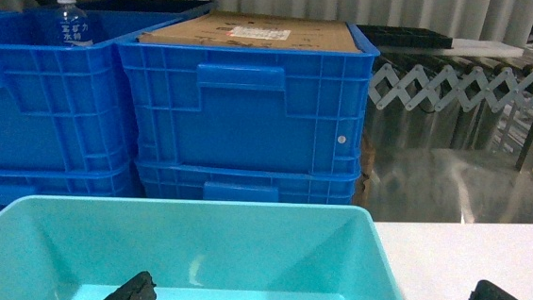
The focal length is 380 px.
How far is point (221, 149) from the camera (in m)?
0.511
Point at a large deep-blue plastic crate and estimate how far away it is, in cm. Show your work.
Location: (224, 108)
Edges: (137, 112), (366, 99)
Span in pixels = √((366 - 137)² + (112 - 99)²) = 229 px
Actual span ≈ 29.6 cm
Distance from the camera = focal length · actual span / span in pixels = 380 · 29.6 / 229 = 49.1 cm
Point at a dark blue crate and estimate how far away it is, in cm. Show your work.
Location: (164, 181)
Edges: (141, 179), (354, 187)
Span in pixels = √((354 - 141)² + (187 - 179)²) = 213 px
Actual span ≈ 30.1 cm
Distance from the camera = focal length · actual span / span in pixels = 380 · 30.1 / 213 = 53.7 cm
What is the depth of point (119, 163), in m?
0.508
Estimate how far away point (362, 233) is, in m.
0.343
